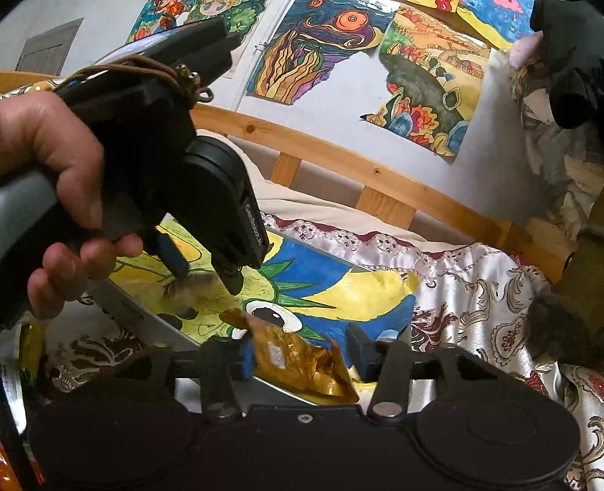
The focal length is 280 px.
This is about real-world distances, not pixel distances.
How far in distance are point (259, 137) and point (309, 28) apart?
1.075 feet

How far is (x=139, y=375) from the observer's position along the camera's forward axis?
0.225 ft

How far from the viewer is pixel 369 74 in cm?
53.7

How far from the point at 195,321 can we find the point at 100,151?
0.507 feet

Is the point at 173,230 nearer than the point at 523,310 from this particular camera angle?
No

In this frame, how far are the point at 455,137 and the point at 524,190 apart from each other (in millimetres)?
223

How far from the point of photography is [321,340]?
0.773 ft

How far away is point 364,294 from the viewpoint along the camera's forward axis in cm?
32.9

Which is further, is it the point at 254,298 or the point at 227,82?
the point at 227,82

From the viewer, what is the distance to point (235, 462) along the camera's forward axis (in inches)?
1.60

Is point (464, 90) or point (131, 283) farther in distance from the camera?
point (464, 90)

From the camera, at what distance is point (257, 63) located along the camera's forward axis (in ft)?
1.86

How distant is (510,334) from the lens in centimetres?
25.6

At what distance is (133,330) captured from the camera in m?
0.16

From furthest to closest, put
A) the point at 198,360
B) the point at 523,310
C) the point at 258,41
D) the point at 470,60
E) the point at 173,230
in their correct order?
the point at 258,41, the point at 470,60, the point at 173,230, the point at 523,310, the point at 198,360

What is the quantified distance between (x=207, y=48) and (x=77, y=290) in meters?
0.13

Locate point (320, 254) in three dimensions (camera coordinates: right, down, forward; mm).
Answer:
(19, -8, 372)

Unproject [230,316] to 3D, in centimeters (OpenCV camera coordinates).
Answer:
(-6.0, 4.4, 21.6)

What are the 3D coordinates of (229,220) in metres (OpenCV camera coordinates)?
(-0.038, -0.020, 0.138)

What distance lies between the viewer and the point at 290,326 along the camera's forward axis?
0.24 metres

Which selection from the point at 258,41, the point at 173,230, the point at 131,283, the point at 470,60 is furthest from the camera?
the point at 258,41

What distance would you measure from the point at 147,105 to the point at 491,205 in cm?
69.5

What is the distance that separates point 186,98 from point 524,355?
32.3cm
